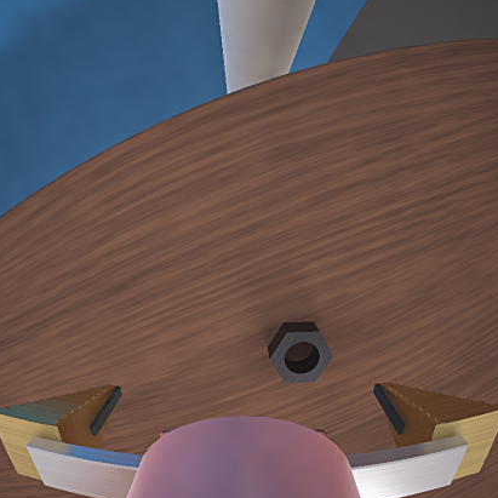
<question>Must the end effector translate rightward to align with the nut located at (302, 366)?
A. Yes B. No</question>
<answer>A.</answer>
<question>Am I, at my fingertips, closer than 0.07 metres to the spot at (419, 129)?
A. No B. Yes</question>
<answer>A.</answer>
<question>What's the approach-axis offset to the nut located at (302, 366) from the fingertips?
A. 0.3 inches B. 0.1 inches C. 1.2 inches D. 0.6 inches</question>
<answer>C.</answer>
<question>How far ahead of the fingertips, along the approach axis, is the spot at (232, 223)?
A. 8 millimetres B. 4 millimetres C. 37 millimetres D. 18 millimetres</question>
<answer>C.</answer>
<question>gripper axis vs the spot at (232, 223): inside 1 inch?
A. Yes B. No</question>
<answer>B.</answer>
